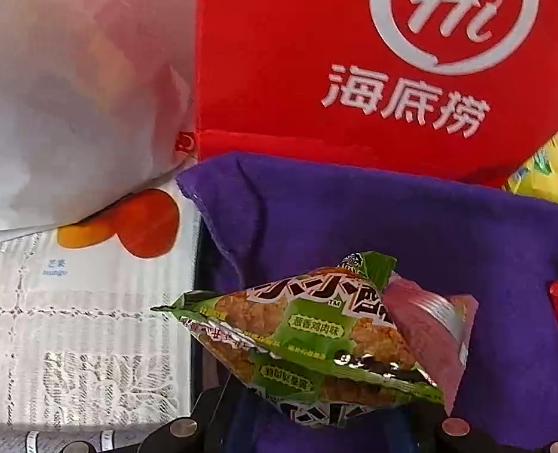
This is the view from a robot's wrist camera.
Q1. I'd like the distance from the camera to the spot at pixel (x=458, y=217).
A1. 24.2 cm, roughly.

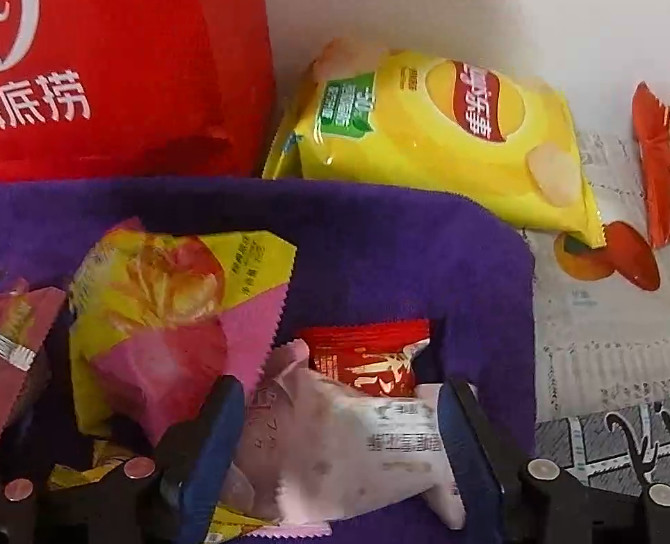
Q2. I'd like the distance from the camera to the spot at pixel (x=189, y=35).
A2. 13.4 cm, roughly.

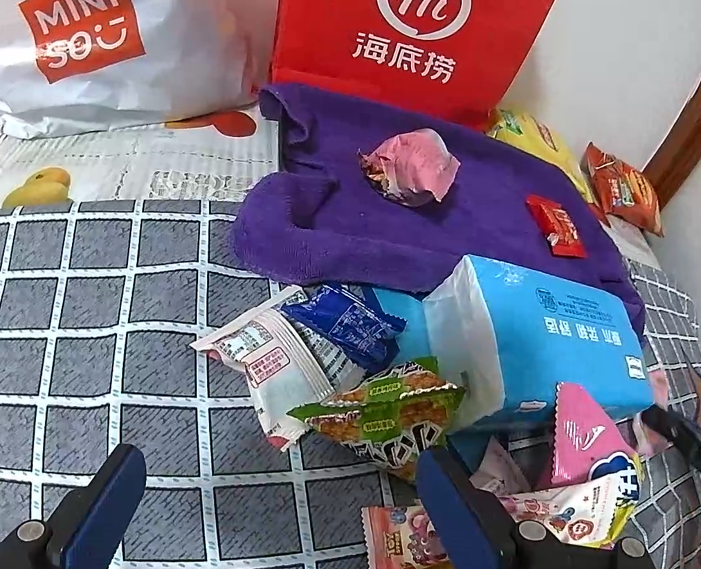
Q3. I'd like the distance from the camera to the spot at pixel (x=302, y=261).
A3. 21.0 cm, roughly.

